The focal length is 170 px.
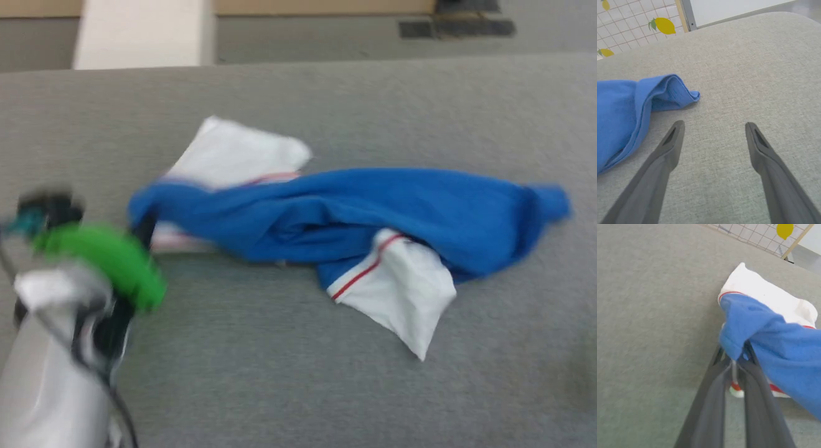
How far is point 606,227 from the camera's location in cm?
18.3

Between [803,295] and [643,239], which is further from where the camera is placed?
[803,295]

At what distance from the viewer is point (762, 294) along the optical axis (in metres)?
0.21

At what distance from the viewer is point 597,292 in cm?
15.4

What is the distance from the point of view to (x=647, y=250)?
0.19m

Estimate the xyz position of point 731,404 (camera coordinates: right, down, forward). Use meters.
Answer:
(0.019, 0.059, 0.151)

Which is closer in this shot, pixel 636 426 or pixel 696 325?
pixel 636 426

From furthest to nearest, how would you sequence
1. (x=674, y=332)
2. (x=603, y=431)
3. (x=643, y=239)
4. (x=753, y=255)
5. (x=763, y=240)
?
(x=763, y=240), (x=753, y=255), (x=643, y=239), (x=674, y=332), (x=603, y=431)

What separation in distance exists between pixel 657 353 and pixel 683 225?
17.5 centimetres

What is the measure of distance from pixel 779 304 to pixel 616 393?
197 mm

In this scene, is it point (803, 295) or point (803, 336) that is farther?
point (803, 295)

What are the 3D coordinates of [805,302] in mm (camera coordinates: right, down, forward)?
(135, -48, 229)

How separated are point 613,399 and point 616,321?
0.201 ft

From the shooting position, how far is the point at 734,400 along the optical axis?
0.15 metres

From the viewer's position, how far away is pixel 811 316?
22.3cm

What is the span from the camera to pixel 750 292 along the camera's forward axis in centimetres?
20.3

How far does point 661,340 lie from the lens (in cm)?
15.5

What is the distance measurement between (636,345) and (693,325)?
2.05 inches

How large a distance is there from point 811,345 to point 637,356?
14.4 cm

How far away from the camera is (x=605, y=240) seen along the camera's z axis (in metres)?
0.17

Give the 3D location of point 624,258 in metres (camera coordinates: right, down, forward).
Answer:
(-0.083, -0.077, 0.174)

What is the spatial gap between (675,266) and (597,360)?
11.7 centimetres

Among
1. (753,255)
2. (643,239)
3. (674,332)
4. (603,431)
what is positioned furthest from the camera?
(753,255)
